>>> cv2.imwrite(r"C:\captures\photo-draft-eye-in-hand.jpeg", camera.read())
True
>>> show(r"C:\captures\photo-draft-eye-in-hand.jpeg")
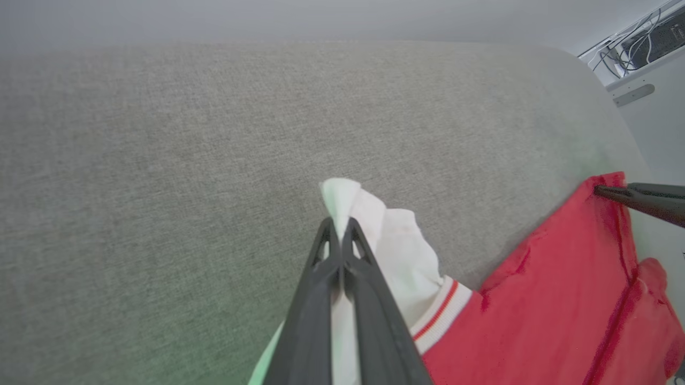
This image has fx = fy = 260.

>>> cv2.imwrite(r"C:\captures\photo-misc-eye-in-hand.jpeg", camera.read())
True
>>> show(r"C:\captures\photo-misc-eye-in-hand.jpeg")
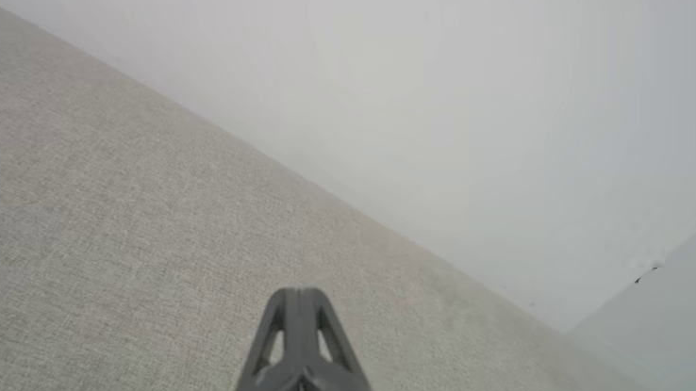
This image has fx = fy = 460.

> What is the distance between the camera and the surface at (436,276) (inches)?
approximately 18.5 inches
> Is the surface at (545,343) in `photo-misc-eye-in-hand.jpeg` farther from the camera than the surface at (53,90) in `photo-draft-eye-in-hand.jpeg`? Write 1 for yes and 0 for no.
1
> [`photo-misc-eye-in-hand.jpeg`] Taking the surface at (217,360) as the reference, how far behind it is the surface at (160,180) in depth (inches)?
approximately 3.5 inches
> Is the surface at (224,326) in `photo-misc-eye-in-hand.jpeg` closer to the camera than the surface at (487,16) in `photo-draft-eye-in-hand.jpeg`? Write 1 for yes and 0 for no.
1
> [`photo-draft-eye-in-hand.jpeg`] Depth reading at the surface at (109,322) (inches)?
approximately 4.5 inches
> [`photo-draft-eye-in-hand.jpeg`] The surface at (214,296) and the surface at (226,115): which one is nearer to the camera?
the surface at (214,296)
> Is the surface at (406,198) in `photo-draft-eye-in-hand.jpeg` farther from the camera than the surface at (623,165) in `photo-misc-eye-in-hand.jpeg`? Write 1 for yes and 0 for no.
0
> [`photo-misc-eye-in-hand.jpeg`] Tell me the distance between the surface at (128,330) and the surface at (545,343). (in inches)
approximately 17.5 inches
